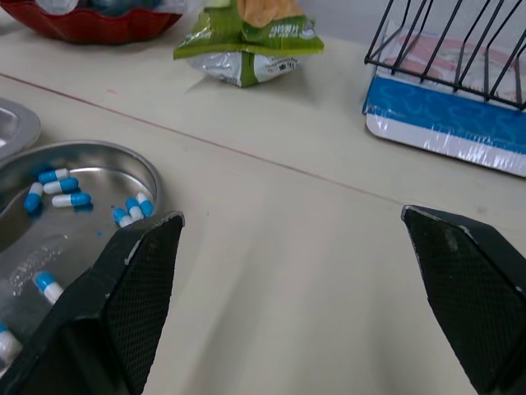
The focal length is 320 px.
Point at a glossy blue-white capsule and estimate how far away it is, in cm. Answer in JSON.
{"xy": [76, 199], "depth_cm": 20.6}
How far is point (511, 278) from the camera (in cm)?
6.0
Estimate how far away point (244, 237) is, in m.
0.201
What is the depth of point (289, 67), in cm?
33.7
